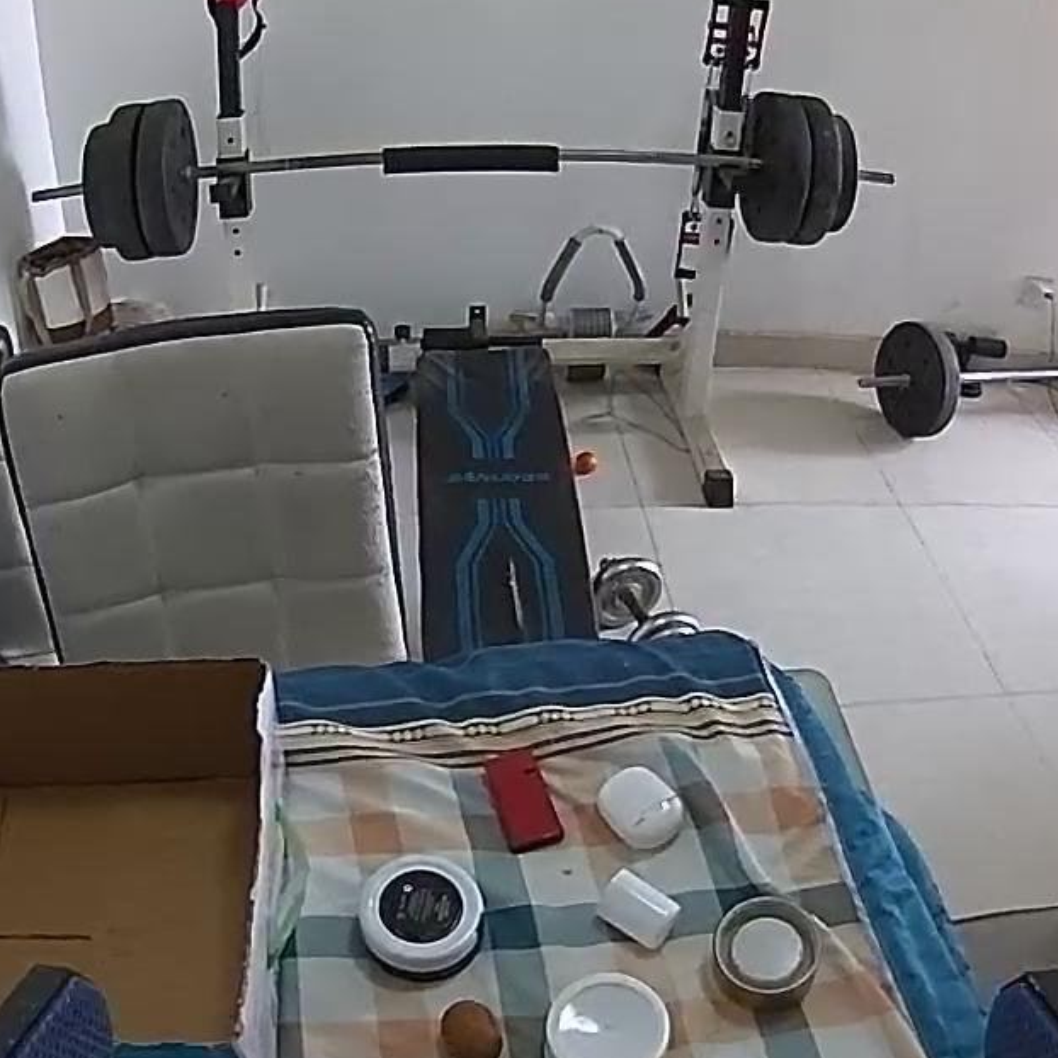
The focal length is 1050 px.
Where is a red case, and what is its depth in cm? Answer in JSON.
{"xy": [524, 800], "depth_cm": 67.2}
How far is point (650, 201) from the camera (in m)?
2.191
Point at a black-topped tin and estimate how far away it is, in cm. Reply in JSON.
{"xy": [422, 915], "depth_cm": 59.5}
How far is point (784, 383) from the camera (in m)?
2.550
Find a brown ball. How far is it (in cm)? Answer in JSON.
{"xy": [468, 1035], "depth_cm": 54.5}
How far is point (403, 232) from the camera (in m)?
2.183
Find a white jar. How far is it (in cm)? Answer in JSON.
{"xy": [609, 1038], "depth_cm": 53.4}
